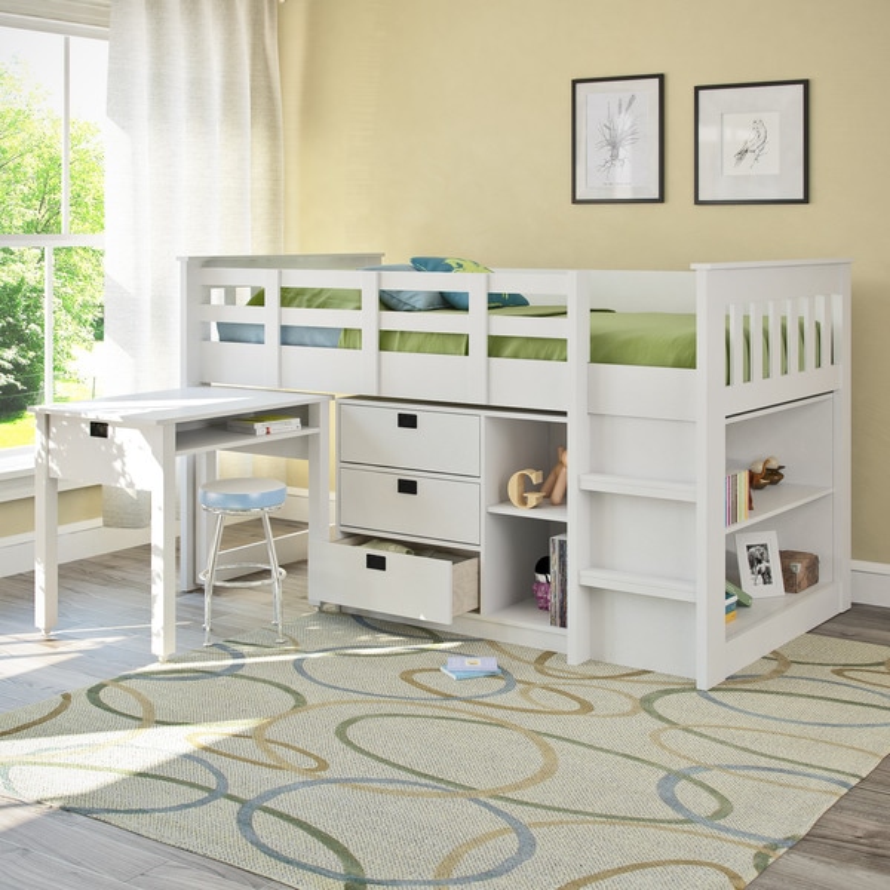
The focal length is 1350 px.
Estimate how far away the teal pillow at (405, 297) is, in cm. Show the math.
Endpoints: (366, 269), (444, 308)
Actual size: about 24.2 cm
Size in pixels = sqrt((444 - 366)^2 + (308 - 269)^2) = 87 px
Distance from the camera = focal length * actual size / size in pixels = 1350 * 24.2 / 87 = 375.5 cm
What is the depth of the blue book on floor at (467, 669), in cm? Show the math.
Endpoints: (440, 669), (500, 669)
Actual size: about 14.8 cm
Size in pixels = 500 - 440 = 60 px
Distance from the camera = focal length * actual size / size in pixels = 1350 * 14.8 / 60 = 333.0 cm
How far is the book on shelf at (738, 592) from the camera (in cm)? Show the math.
Endpoints: (725, 584), (750, 606)
Actual size: about 9.0 cm
Size in pixels = sqrt((750 - 725)^2 + (606 - 584)^2) = 33 px
Distance from the camera = focal length * actual size / size in pixels = 1350 * 9.0 / 33 = 368.2 cm
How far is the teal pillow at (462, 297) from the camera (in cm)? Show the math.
Endpoints: (410, 260), (528, 304)
Actual size: about 36.5 cm
Size in pixels = sqrt((528 - 410)^2 + (304 - 260)^2) = 126 px
Distance from the camera = focal length * actual size / size in pixels = 1350 * 36.5 / 126 = 391.1 cm
